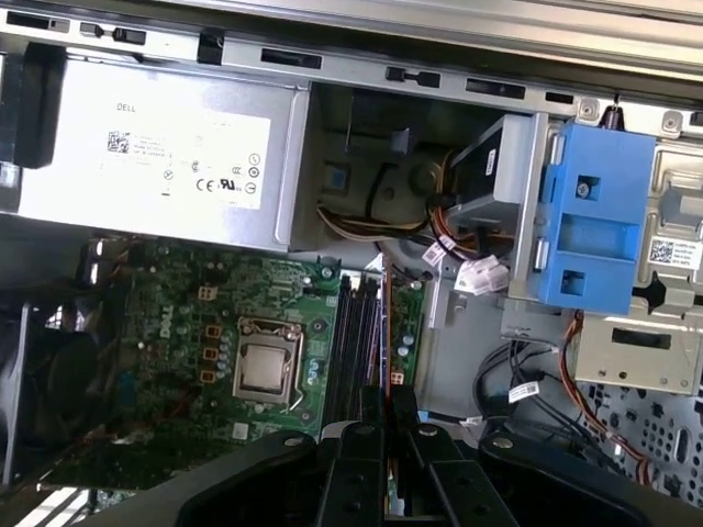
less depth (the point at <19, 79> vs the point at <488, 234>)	The point at <19, 79>.
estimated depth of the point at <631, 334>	21 centimeters.
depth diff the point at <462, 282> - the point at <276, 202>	5 centimeters.
